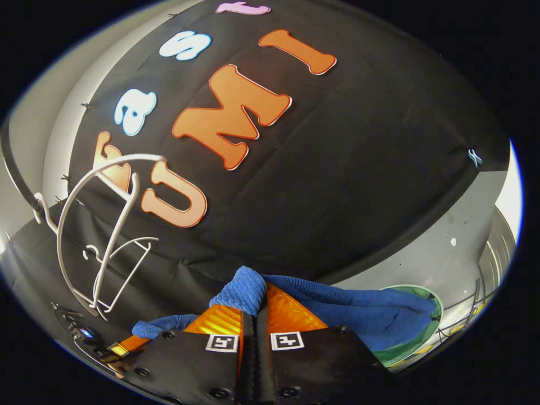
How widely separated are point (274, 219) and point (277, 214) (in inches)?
1.11

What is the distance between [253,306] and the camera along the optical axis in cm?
9.9

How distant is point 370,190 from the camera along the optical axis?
0.72 meters

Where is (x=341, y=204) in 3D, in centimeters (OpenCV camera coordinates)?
(30.9, 0.8, 74.0)

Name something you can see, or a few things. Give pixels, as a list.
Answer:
- green hamper (421,332)

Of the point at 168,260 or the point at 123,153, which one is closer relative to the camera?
the point at 123,153

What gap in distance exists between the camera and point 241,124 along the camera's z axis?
0.58 meters

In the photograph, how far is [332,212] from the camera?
2.473 ft

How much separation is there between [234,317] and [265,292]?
0.04 m

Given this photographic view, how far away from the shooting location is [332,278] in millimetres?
1017

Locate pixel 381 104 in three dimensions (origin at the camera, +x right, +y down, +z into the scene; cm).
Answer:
(48.5, -46.5, 54.6)

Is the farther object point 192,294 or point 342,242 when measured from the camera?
point 342,242

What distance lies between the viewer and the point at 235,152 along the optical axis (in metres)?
0.61

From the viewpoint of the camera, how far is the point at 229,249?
0.78 metres

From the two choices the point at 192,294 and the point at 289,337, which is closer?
the point at 289,337

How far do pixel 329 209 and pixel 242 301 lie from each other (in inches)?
27.50

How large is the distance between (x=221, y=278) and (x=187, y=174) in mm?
617

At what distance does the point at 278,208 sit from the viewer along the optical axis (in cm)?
71.5
